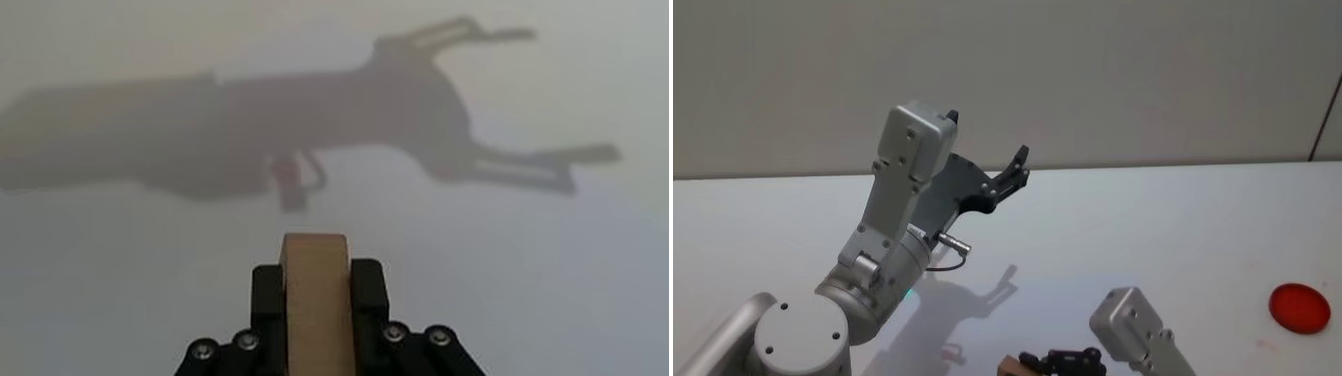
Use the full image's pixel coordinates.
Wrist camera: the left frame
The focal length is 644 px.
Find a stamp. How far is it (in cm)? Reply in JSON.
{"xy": [316, 324], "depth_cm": 15.7}
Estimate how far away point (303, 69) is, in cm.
32.0
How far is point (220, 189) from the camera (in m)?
0.26
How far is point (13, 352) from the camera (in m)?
0.21
